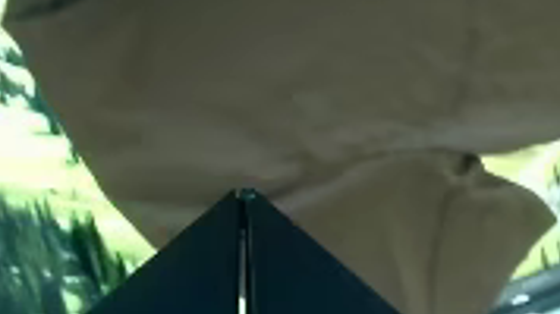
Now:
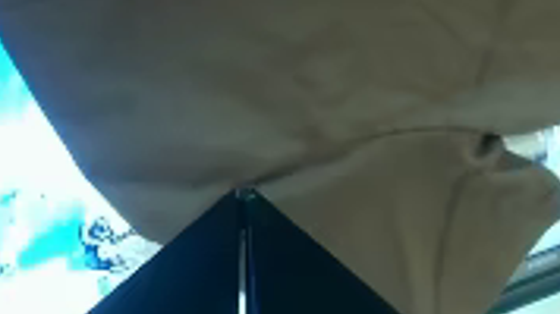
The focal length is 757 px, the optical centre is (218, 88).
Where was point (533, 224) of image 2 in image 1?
[516, 238]
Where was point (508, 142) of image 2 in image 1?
[486, 164]
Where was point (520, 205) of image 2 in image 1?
[503, 220]
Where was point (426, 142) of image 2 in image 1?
[410, 164]
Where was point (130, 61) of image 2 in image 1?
[145, 97]
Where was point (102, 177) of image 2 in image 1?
[123, 198]
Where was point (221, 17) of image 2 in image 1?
[221, 58]
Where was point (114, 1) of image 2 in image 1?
[130, 47]
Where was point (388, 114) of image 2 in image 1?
[374, 139]
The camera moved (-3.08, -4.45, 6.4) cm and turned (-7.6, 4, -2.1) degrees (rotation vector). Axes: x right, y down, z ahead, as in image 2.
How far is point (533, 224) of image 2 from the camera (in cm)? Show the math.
In image 1: (516, 238)
Lens distortion: small
Without the rotation = (516, 238) rotated by (7.6, -4, 2.1) degrees = (448, 143)
Disparity in x = 448 - 533 = -85 px
Pixels from centre = 448 - 218 = 230 px
Depth = (focal length · move right - pixels from centre · move ahead) / disparity = (757 · (-3.08) - 230 · 6.4) / (-85) = (-2331.56 - 1472) / (-85) = -3803.56 / (-85) = 44.7 cm
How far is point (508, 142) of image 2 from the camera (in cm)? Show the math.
In image 1: (486, 164)
Lens distortion: small
Without the rotation = (486, 164) rotated by (7.6, -4, 2.1) degrees = (426, 71)
Disparity in x = 426 - 508 = -82 px
Pixels from centre = 426 - 218 = 208 px
Depth = (focal length · move right - pixels from centre · move ahead) / disparity = (757 · (-3.08) - 208 · 6.4) / (-82) = (-2331.56 - 1331.2) / (-82) = -3662.76 / (-82) = 44.7 cm
